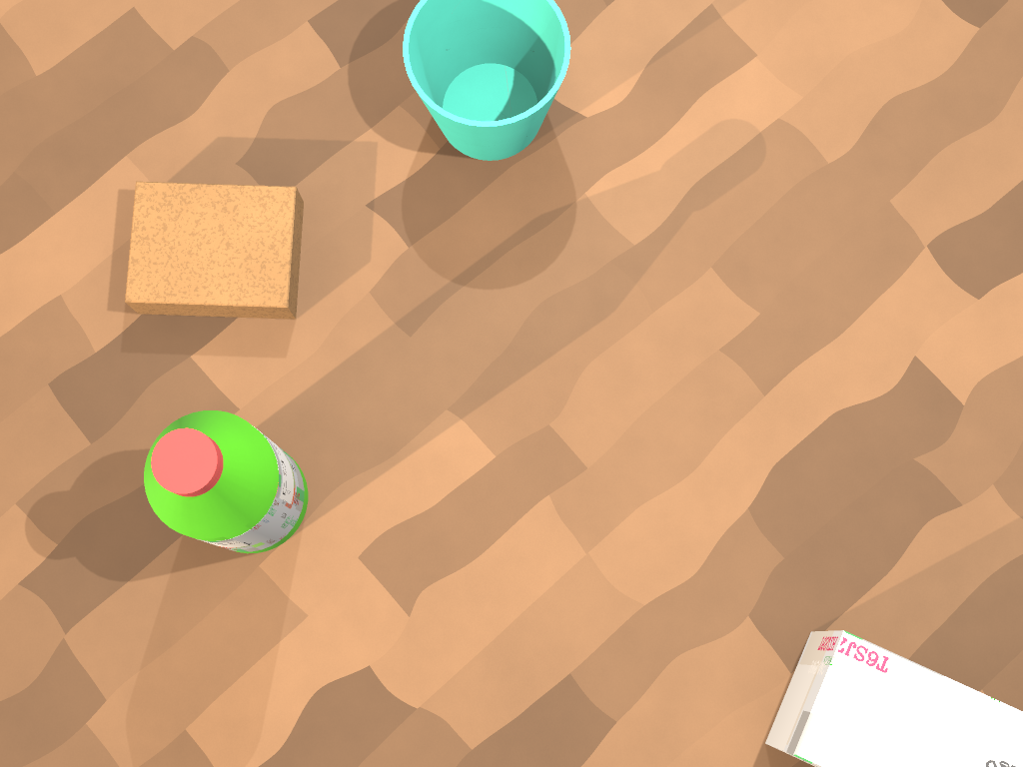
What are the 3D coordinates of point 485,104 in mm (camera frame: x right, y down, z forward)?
(-16, -166, 818)

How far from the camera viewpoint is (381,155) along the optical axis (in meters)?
0.817

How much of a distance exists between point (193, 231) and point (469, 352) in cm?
17.0

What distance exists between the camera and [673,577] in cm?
76.9

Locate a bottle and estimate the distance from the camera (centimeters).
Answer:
(225,483), 64.2 centimeters

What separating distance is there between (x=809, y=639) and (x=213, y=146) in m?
0.447

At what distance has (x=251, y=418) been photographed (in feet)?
2.585

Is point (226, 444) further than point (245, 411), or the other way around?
point (245, 411)

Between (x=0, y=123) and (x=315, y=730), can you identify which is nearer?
(x=315, y=730)

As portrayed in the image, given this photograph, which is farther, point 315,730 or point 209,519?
point 315,730

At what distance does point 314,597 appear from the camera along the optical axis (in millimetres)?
769

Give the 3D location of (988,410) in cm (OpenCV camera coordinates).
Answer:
(27.2, 1.6, 78.5)

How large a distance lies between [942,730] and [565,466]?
0.243 m

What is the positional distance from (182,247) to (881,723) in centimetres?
45.2

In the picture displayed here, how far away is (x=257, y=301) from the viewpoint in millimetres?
770

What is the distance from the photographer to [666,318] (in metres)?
0.797

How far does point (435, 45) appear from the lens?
77.6 centimetres

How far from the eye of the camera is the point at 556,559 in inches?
30.38
